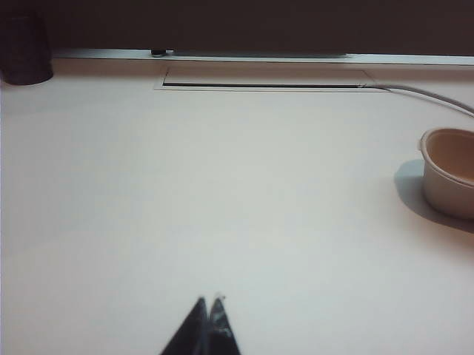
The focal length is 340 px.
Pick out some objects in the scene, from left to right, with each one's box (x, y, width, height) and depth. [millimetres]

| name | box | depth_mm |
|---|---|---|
| black cup | [0, 12, 53, 73] | 527 |
| gray cable | [363, 84, 111, 32] | 581 |
| beige bowl | [420, 128, 54, 91] | 359 |

